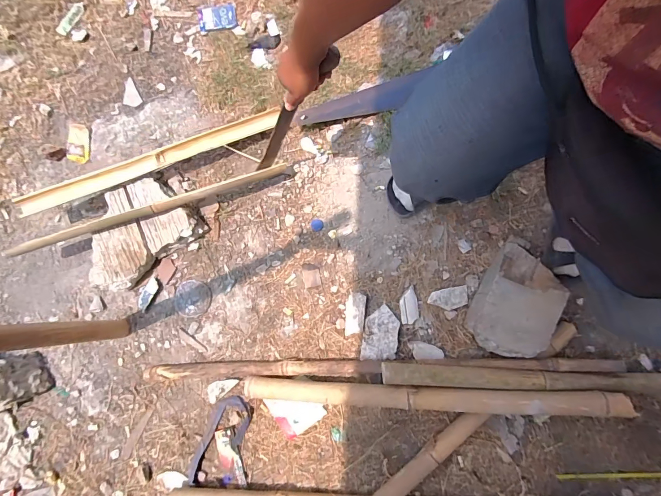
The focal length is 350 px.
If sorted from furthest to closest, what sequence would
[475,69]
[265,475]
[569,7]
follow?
[265,475]
[475,69]
[569,7]

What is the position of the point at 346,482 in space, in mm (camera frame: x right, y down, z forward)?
(36, 512, 756)

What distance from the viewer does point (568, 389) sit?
2.327ft

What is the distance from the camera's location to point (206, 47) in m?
0.988

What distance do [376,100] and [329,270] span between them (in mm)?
454

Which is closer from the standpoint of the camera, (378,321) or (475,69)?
(475,69)

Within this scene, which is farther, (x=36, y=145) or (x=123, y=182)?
(x=36, y=145)

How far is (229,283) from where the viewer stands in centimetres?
86.7

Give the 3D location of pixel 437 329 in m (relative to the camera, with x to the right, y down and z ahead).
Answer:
(0.251, 0.192, 0.815)

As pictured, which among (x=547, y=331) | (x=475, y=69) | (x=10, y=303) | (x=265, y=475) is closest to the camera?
(x=475, y=69)

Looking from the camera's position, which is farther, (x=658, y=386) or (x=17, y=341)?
(x=658, y=386)

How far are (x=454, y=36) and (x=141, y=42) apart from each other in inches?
34.86

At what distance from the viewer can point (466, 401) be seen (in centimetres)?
71.1

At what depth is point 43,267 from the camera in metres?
0.906

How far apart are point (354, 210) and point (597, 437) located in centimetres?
74.8

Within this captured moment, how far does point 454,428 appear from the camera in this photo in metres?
0.738

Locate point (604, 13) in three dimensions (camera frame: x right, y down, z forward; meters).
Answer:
(0.180, -0.154, 0.227)

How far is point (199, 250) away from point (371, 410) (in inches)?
22.62

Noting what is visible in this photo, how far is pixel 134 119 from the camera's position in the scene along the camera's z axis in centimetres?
94.6

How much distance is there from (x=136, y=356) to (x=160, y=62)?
2.657 feet

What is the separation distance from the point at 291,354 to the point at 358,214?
37.8 cm

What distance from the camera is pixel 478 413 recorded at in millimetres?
734

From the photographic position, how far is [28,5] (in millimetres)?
999
